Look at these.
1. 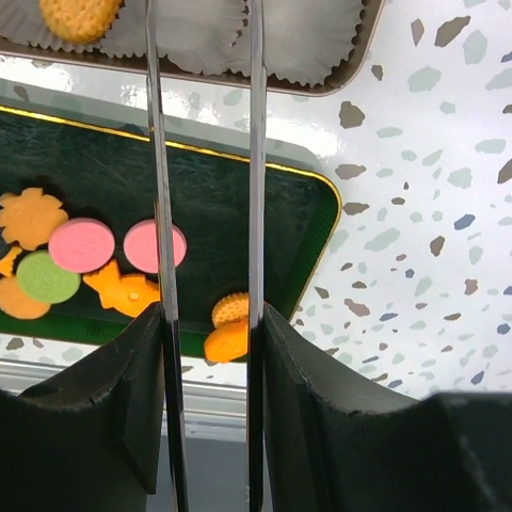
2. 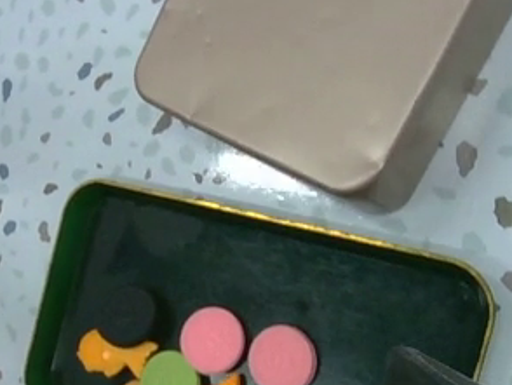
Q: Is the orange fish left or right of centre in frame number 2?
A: left
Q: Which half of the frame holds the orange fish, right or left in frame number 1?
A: left
